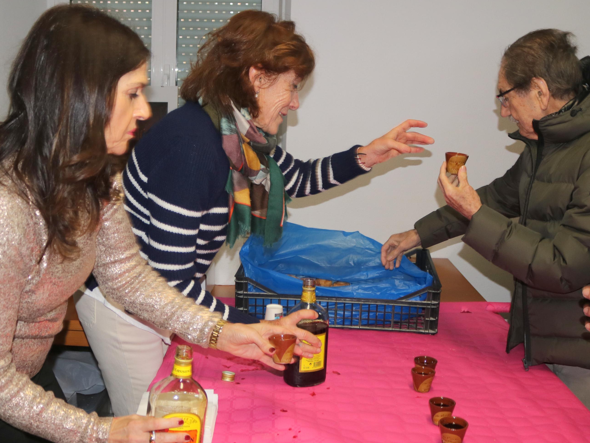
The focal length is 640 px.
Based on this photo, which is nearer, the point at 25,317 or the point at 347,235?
the point at 25,317

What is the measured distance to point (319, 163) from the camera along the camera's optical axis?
239cm

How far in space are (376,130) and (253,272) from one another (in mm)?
1603

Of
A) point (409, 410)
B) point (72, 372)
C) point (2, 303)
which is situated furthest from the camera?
point (72, 372)

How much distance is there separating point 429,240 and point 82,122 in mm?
1389

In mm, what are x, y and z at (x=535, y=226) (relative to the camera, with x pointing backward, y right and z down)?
(-1778, 646, 11)

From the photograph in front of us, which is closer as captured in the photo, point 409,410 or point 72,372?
point 409,410

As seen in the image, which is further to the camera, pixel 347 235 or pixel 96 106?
pixel 347 235

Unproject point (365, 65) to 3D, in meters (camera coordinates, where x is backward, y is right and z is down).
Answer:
(-3.24, 0.35, -0.78)

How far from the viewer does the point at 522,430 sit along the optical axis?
1.43 metres

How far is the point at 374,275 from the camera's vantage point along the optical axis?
6.65ft

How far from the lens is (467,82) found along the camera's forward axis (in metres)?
3.26

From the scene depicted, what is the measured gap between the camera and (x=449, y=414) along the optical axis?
4.58 feet

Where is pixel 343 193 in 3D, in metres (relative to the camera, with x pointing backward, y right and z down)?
(-3.35, 0.25, -0.15)

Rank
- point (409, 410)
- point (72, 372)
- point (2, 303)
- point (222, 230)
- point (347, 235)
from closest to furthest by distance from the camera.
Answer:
1. point (2, 303)
2. point (409, 410)
3. point (222, 230)
4. point (347, 235)
5. point (72, 372)

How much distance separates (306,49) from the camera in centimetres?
183

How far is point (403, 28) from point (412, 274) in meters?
1.64

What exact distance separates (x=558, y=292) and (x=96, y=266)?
1.16 metres

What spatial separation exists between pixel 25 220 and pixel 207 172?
23.2 inches

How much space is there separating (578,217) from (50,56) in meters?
1.28

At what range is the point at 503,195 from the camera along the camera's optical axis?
2.27 meters

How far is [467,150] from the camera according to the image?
3.31 meters

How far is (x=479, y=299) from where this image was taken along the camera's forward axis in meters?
2.69
